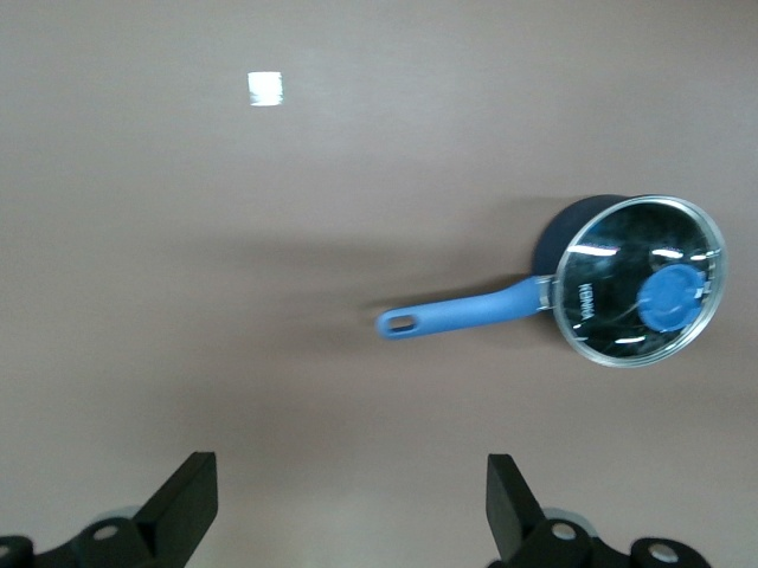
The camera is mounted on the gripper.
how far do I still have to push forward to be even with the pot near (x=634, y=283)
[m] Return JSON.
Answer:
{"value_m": 0.272}
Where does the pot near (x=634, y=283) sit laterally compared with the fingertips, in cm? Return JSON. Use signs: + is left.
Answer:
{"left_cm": -24.8}
